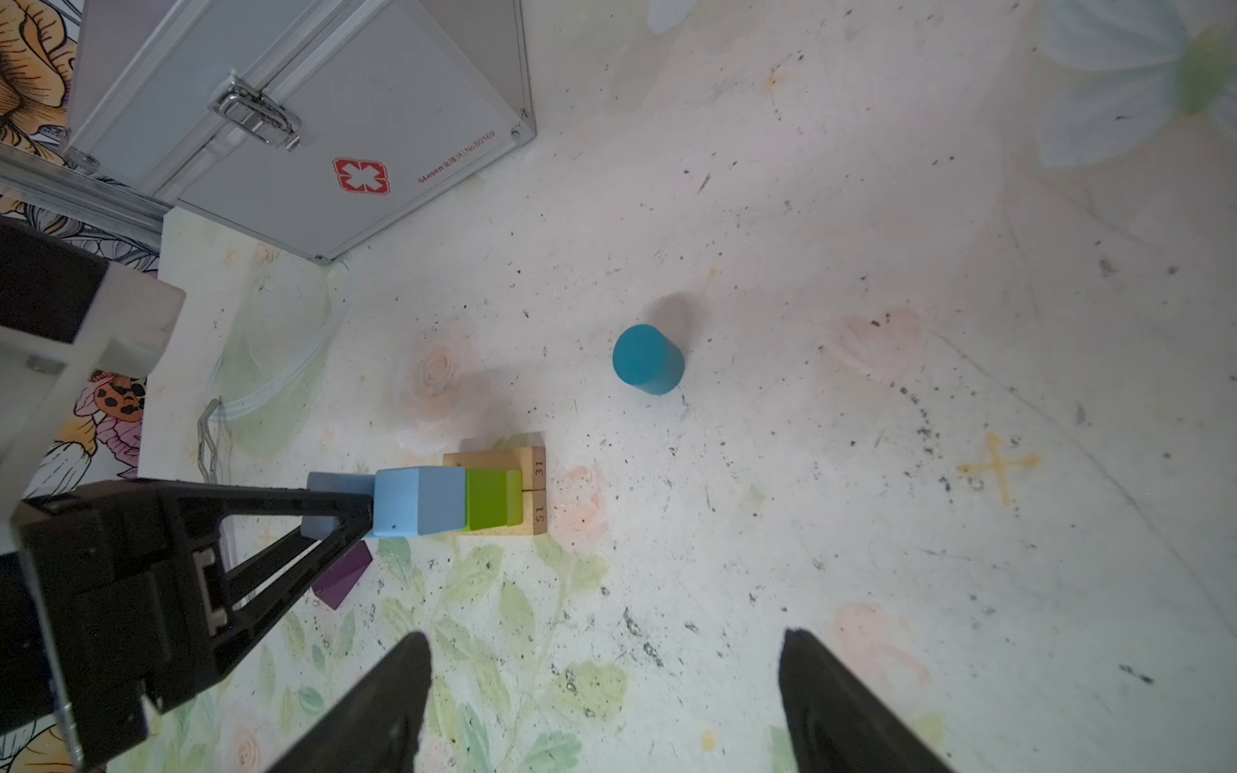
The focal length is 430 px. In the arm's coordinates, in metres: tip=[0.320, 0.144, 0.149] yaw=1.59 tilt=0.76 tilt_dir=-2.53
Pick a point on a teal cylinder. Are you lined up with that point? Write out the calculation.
Teal cylinder: at (645, 359)
Going straight down, the gripper lands at: (733, 554)
Gap right in the picture ≈ -0.032 m
Gap up in the picture ≈ 0.091 m
Picture right, in the arm's axes = (cos(yaw), sin(yaw)) = (cos(1.59), sin(1.59)) = (-0.019, 1.000)
Picture up, in the arm's axes = (-sin(yaw), cos(yaw)) = (-1.000, -0.019)
Move = gap right × picture right + gap up × picture up = -0.032 × (-0.019, 1.000) + 0.091 × (-1.000, -0.019) = (-0.090, -0.034) m
Target = tip + move = (0.320, 0.144) + (-0.090, -0.034) = (0.230, 0.110) m
Length of the move = √((-0.090)² + (-0.034)²) = 0.096 m
Lined up (within 0.02 m)? 0.096 ≥ 0.02, so no
